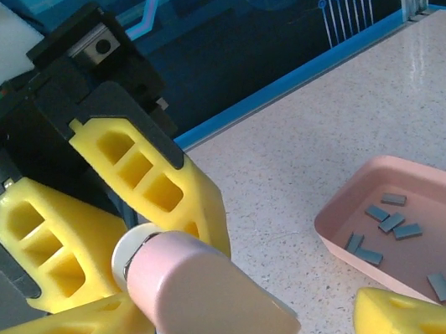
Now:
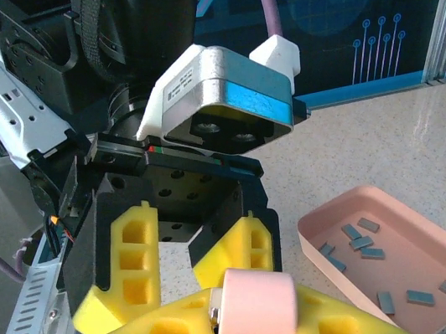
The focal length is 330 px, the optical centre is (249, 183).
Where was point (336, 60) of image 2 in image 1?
[306, 29]
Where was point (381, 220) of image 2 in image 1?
[406, 190]
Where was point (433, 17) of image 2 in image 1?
out of view
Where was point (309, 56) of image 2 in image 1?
[276, 34]
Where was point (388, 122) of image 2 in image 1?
[381, 76]
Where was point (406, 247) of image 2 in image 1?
[443, 213]
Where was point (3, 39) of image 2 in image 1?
out of view
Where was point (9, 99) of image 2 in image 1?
out of view
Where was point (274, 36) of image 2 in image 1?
moved
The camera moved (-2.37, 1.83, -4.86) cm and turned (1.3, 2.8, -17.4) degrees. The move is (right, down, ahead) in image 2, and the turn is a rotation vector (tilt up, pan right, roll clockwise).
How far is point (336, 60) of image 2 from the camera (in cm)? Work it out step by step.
Match in image 1: (306, 29)
Lens distortion: small
Corrected for the turn = (306, 29) rotated by (-1.3, -2.8, 17.4) degrees = (331, 61)
Shift in x = 331 − 336 = -5 px, too small to triangulate
Depth by eye ≈ 74.8 cm
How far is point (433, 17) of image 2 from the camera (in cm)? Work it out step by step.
Match in image 1: out of view, so can't triangulate
Depth by eye ≈ 73.7 cm
